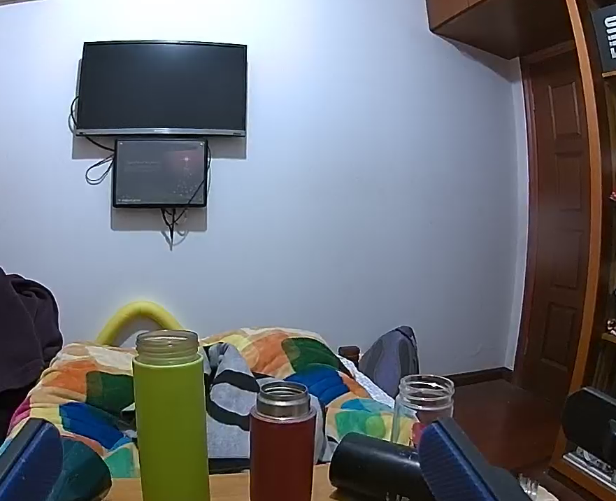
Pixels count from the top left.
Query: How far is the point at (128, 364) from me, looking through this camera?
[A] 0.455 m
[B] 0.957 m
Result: B
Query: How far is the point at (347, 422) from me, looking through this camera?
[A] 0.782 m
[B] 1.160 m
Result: A
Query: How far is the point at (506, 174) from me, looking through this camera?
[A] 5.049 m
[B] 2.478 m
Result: B
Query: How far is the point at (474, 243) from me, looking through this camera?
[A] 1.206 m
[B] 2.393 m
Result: B
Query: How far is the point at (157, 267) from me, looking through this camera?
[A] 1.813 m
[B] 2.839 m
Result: A
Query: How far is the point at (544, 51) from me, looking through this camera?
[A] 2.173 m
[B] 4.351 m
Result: A
